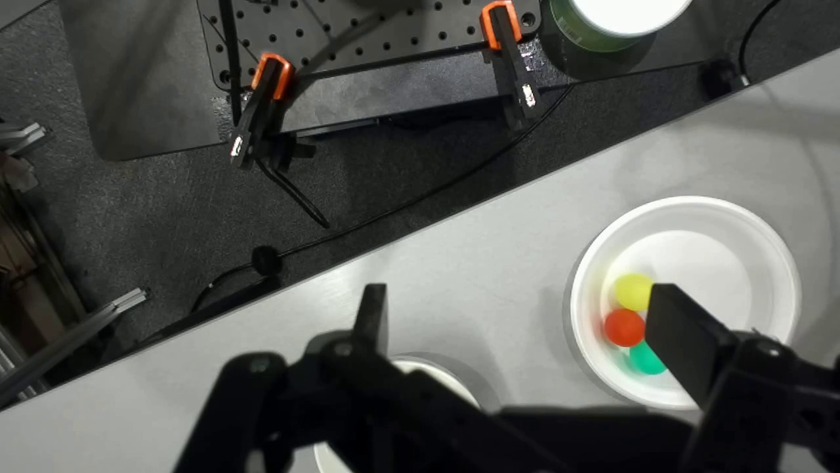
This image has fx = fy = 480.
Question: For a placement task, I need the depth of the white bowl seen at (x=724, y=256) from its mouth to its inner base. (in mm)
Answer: 27

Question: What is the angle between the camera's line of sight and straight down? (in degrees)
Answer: 8

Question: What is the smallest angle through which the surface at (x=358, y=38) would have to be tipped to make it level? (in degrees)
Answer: 3

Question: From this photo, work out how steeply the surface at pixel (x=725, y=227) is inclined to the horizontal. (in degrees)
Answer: 39

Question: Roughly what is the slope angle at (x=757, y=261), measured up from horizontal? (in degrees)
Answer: 42

